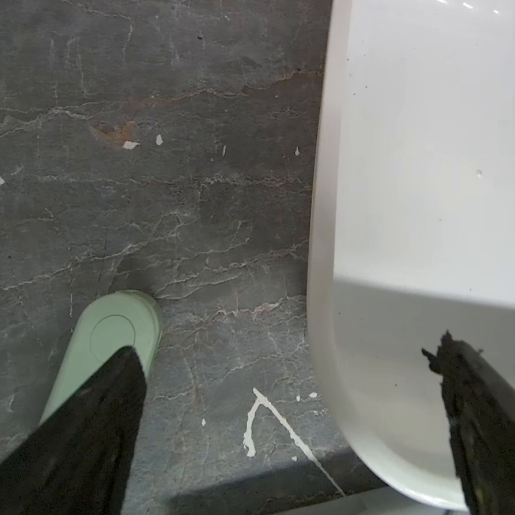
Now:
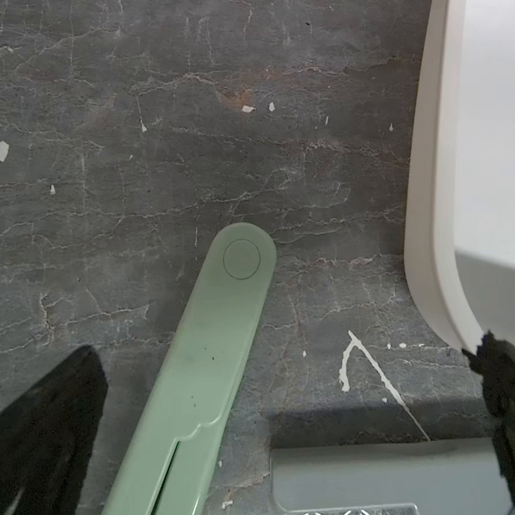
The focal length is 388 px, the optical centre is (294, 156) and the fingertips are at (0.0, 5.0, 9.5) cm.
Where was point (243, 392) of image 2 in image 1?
[133, 477]
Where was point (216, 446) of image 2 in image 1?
out of view
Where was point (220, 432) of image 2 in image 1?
out of view
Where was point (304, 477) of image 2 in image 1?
out of view
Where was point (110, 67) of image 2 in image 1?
out of view
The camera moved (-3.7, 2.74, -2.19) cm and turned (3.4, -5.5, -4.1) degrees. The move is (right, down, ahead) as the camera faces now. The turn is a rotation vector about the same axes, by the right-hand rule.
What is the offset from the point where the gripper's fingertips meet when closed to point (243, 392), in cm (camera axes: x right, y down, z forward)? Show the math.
Same point in image 1: (133, 477)
Lens distortion: small
With the camera's turn undone = (133, 477) rotated by (-3.4, 5.5, 4.1) degrees = (145, 493)
Shift in y = 493 - 392 = 101 px
Pixels from centre = 493 - 156 = 337 px
Depth = (focal length · move down - pixels from centre · move ahead) / shift = (388 · 2.74 - 337 · (-2.19)) / 101 = (1063.12 - (-738.03)) / 101 = 1801.15 / 101 = 17.8 cm
Right of the camera ≈ -2.3 cm
Down from the camera ≈ 10.1 cm
Offset = (right, down, depth) - fingertips = (-2.3, 10.1, 17.8) - (0.0, 5.0, 9.5) = (-2.3, 5.1, 8.3) cm
Between the fingers? no
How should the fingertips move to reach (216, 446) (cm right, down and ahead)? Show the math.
Same point in image 1: out of view, so can't triangulate
Depth by eye ≈ 15.5 cm
Right of the camera ≈ -3.1 cm
Down from the camera ≈ 10.9 cm
Offset = (right, down, depth) - fingertips = (-3.1, 10.9, 15.5) - (0.0, 5.0, 9.5) = (-3.1, 5.9, 6.0) cm
Between the fingers? no
